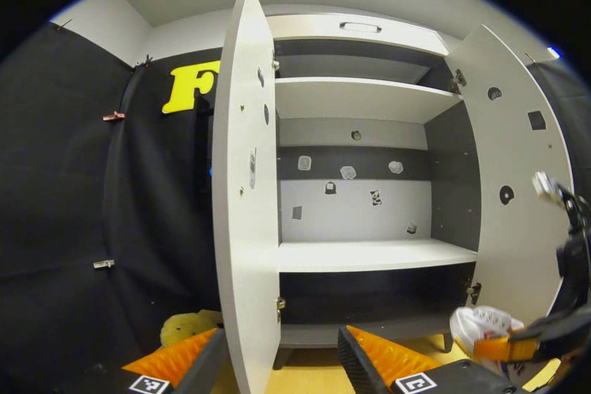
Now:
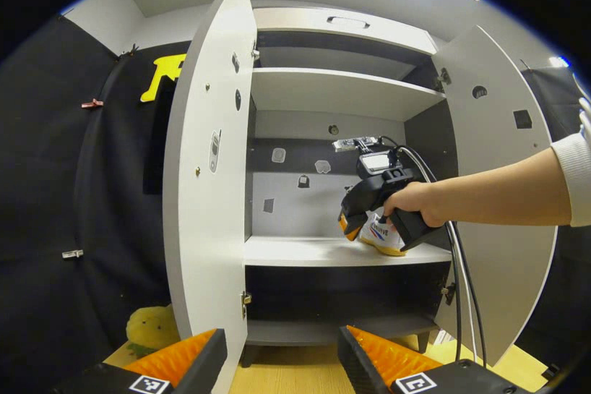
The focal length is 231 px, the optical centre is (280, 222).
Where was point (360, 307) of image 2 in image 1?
[390, 309]
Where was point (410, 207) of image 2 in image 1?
moved
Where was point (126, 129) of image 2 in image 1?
[150, 141]
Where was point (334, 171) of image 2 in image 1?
[360, 176]
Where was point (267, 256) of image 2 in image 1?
[299, 262]
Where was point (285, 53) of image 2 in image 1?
[302, 61]
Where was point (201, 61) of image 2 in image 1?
[233, 82]
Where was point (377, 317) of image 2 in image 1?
[406, 318]
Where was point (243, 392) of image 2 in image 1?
[275, 392]
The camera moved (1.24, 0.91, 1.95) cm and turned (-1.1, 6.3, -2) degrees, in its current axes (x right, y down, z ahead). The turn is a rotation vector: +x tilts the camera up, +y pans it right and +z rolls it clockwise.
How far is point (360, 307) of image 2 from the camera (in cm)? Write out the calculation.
In image 1: (390, 309)
Lens distortion: too large to triangulate
Depth ≈ 53.8 cm
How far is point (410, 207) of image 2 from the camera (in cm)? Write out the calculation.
In image 1: it moved, so can't triangulate
Depth ≈ 28.1 cm
